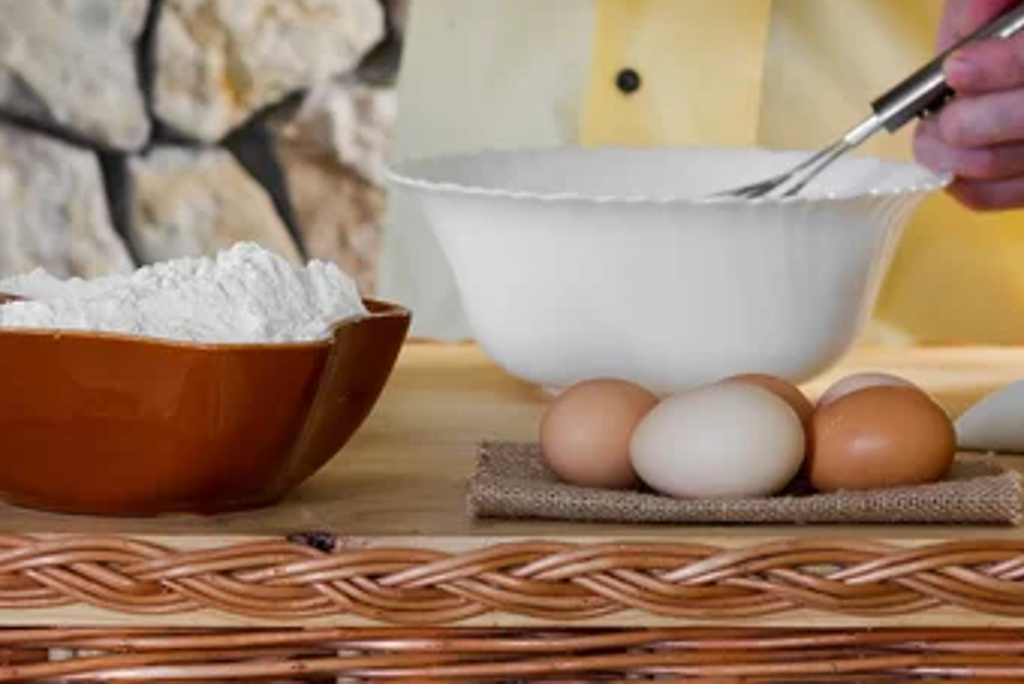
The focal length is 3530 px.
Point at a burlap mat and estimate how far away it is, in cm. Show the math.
Pixel: (552, 498)
Opposite edges: (468, 492), (1022, 504)
Apparent span = √((1022 - 468)² + (504 - 492)²) = 554 px
Real span ≈ 17.9 cm
Distance from the camera = focal length × real span / apparent span = 3530 × 17.9 / 554 = 114.1 cm
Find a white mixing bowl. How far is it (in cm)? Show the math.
Pixel: (661, 257)
Opposite edges: (438, 239), (883, 263)
Apparent span = √((883 - 438)² + (263 - 239)²) = 446 px
Real span ≈ 16.5 cm
Distance from the camera = focal length × real span / apparent span = 3530 × 16.5 / 446 = 130.6 cm
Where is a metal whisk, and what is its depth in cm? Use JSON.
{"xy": [935, 79], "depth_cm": 140.0}
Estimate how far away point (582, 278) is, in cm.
129.7
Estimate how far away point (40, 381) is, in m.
1.132
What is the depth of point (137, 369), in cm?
112.7
